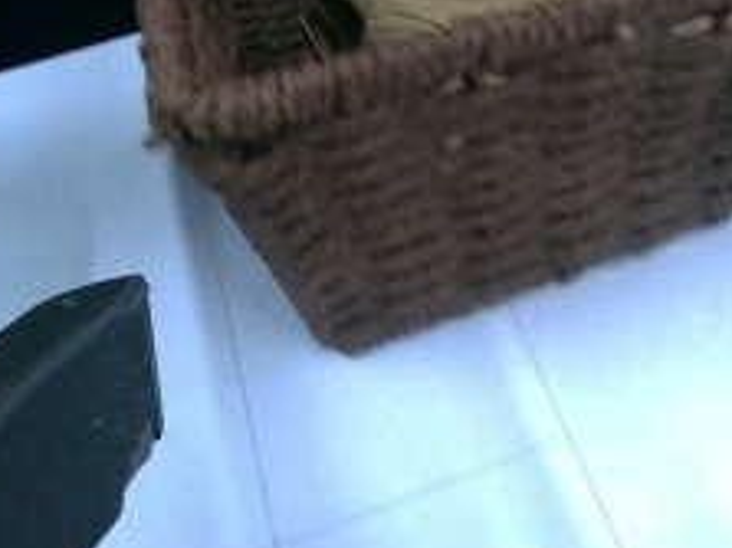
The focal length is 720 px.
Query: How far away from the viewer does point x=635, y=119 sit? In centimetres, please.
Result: about 17.6 centimetres
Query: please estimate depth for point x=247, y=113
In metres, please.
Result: about 0.139 metres
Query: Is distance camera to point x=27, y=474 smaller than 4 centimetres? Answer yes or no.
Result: no
